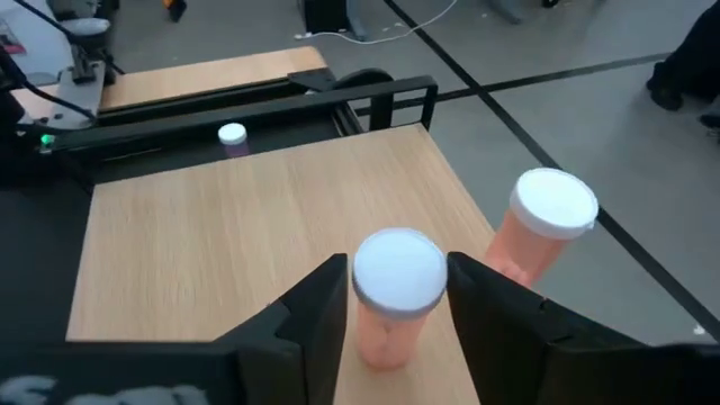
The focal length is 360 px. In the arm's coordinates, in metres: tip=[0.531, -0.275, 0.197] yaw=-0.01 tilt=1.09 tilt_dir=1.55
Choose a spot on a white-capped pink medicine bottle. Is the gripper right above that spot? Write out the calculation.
White-capped pink medicine bottle: at (394, 295)
Spot straight below the gripper: (396, 266)
Offset right in the image ≈ -0.002 m
Offset up in the image ≈ -0.011 m
Image right, in the arm's axes = (cos(yaw), sin(yaw)) = (cos(-0.01), sin(-0.01)) = (1.000, -0.010)
Image up, in the arm's axes = (-sin(yaw), cos(yaw)) = (0.010, 1.000)
Move = offset right * image right + offset up * image up = -0.002 * (1.000, -0.010) + (-0.011) * (0.010, 1.000) = (-0.002, -0.011) m
Target = tip + move = (0.531, -0.275) + (-0.002, -0.011) = (0.529, -0.286) m
Length of the move = sqrt((-0.002)^2 + (-0.011)^2) = 0.011 m
Lined up (within 0.02 m)? 0.011 < 0.02, so yes
